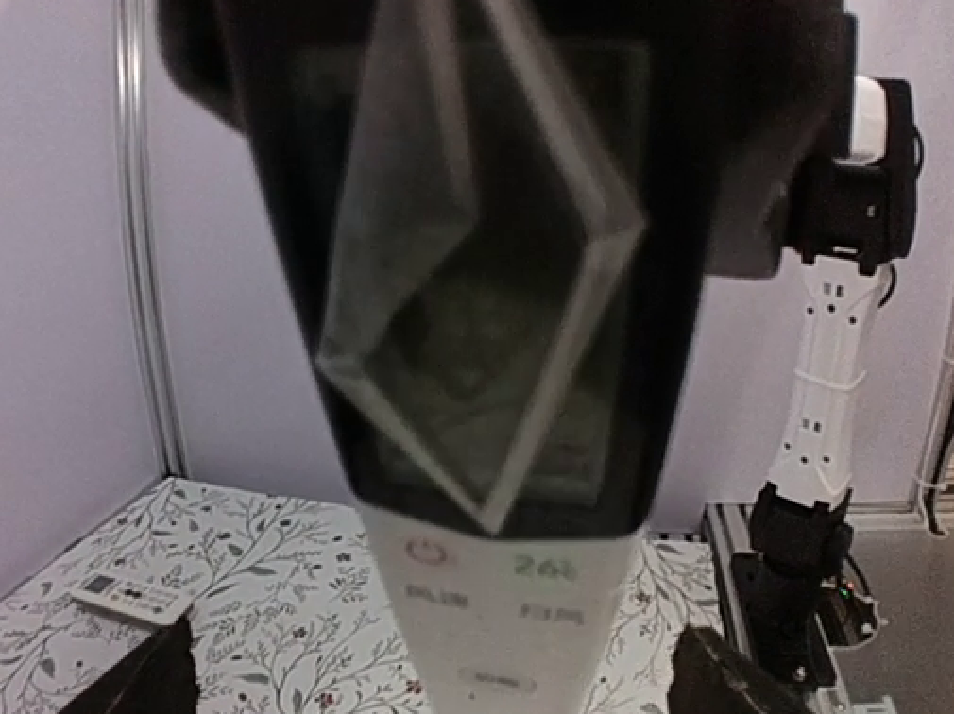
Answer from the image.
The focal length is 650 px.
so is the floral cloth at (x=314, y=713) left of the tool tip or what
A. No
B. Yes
B
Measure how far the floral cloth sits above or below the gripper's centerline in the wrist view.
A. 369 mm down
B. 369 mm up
A
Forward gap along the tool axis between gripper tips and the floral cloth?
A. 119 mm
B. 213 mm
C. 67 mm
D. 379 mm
B
